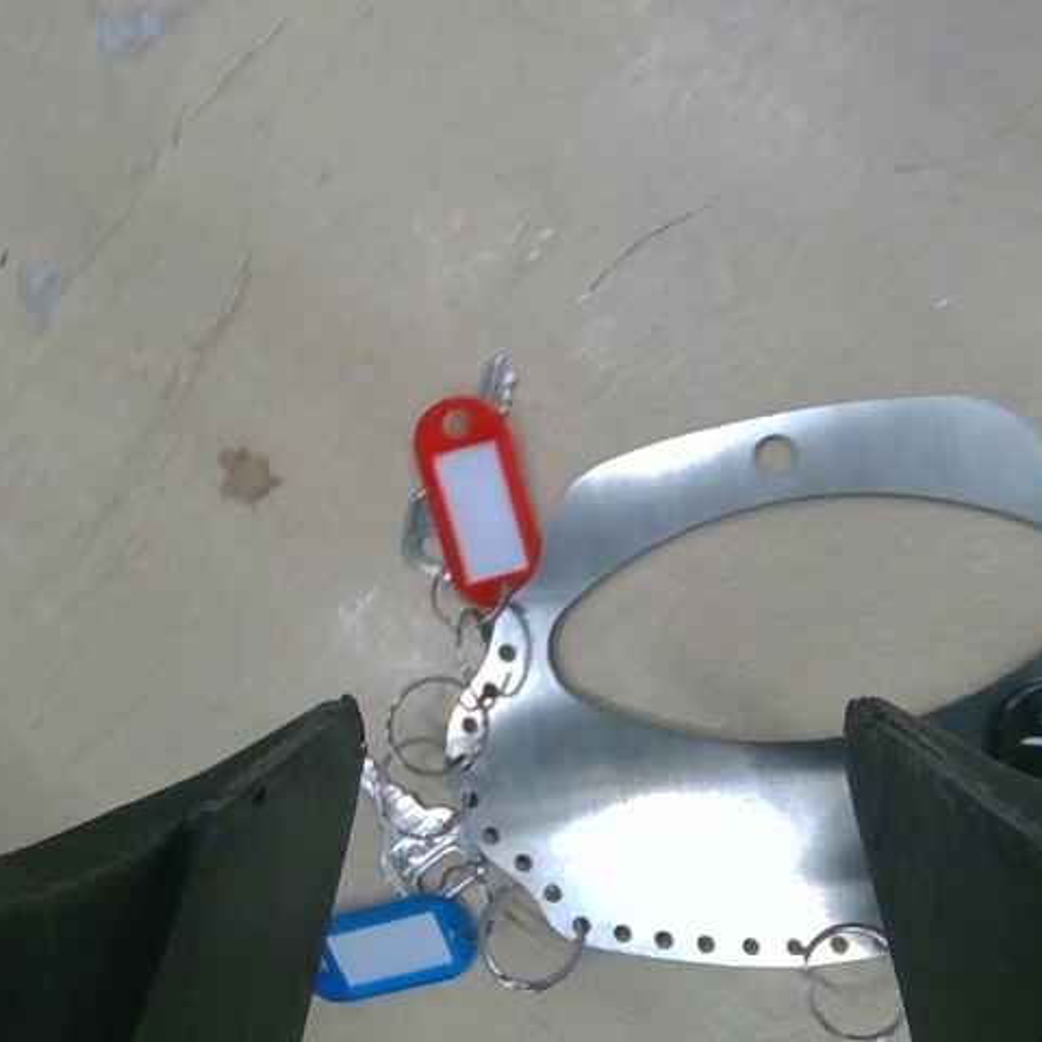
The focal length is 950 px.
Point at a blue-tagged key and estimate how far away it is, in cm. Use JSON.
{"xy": [398, 945], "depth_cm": 22.5}
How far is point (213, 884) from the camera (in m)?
0.091
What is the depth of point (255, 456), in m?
0.233
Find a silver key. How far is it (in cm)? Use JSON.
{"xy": [500, 378], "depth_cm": 21.7}
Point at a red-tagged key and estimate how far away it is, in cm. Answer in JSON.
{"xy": [480, 515], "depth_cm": 21.4}
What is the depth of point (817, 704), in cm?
20.4
